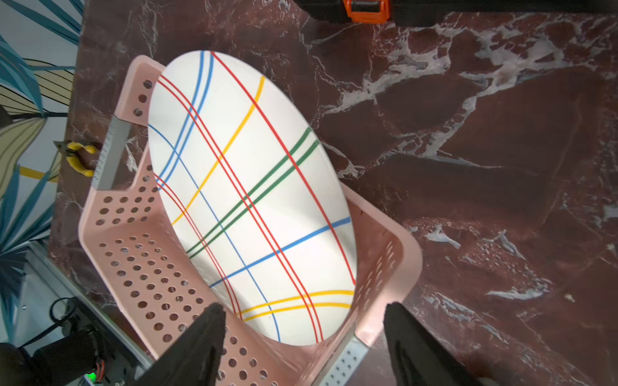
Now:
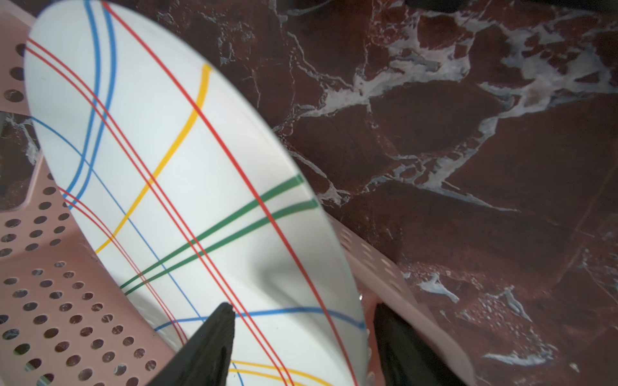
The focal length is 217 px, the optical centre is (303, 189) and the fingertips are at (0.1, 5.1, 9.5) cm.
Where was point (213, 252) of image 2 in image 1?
[258, 203]
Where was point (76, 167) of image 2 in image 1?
[168, 157]
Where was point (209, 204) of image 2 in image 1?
[258, 165]
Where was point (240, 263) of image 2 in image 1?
[276, 207]
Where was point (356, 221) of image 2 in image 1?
[370, 188]
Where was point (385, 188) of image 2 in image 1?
[391, 160]
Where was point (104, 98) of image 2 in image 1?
[197, 106]
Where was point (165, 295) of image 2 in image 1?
[220, 253]
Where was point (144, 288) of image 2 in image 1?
[203, 252]
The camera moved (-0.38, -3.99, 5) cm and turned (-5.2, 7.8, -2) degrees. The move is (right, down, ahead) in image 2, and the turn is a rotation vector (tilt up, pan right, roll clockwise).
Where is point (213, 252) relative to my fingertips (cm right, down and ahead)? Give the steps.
In image 1: (258, 203)
Lens distortion: small
Corrected for the turn = (258, 203) rotated by (5.2, -7.8, 2) degrees = (226, 181)
Disparity in y = 181 - 252 = -71 px
Pixels from centre = 181 - 189 = -8 px
Depth = (focal length × move down - pixels from centre × move ahead) / disparity = (217 × (-3.99) - (-8) × 5) / (-71) = (-865.83 - (-40)) / (-71) = -825.83 / (-71) = 11.6 cm
Right of the camera ≈ -4.8 cm
Down from the camera ≈ 3.1 cm
From the fingertips = (right, down, depth) - fingertips = (-4.8, 3.1, 11.6) - (0.1, 5.1, 9.5) = (-4.9, -2.0, 2.1) cm
Is that point where the fingertips would close? no
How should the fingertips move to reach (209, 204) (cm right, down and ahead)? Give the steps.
In image 1: (258, 165)
Lens distortion: small
Corrected for the turn = (258, 165) rotated by (5.2, -7.8, 2) degrees = (226, 141)
Disparity in y = 141 - 204 = -63 px
Pixels from centre = 141 - 189 = -48 px
Depth = (focal length × move down - pixels from centre × move ahead) / disparity = (217 × (-3.99) - (-48) × 5) / (-63) = (-865.83 - (-240)) / (-63) = -625.83 / (-63) = 9.9 cm
Right of the camera = (x - centre x) × depth / focal length = (209 - 303) × 9.9 / 217 = -4.3 cm
Down from the camera = (y - centre y) × depth / focal length = (204 - 189) × 9.9 / 217 = 0.7 cm
From the fingertips = (right, down, depth) - fingertips = (-4.3, 0.7, 9.9) - (0.1, 5.1, 9.5) = (-4.4, -4.4, 0.4) cm
Is that point where the fingertips would close? no
